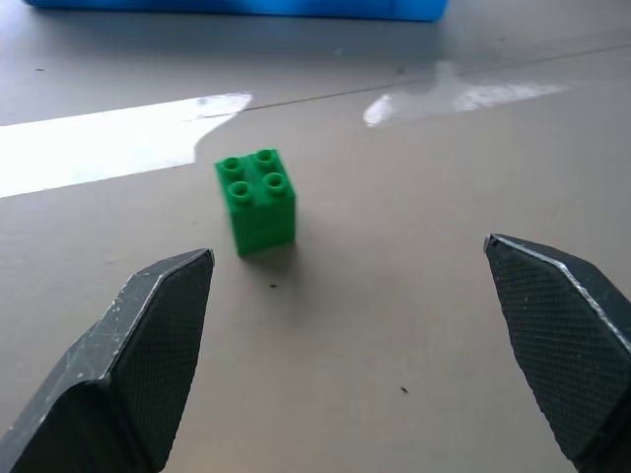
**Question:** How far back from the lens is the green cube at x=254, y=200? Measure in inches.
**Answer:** Close to 6.1 in.

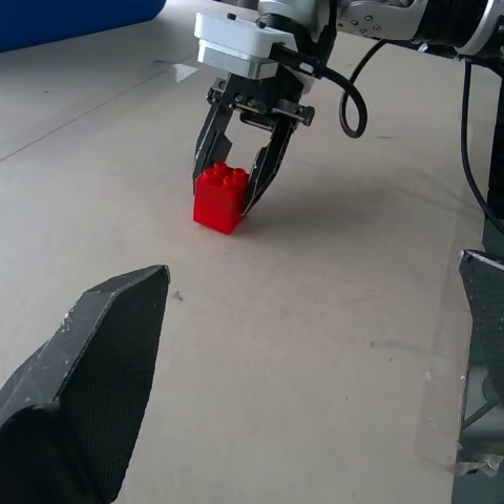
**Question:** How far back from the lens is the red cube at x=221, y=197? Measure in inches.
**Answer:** Close to 11.1 in.

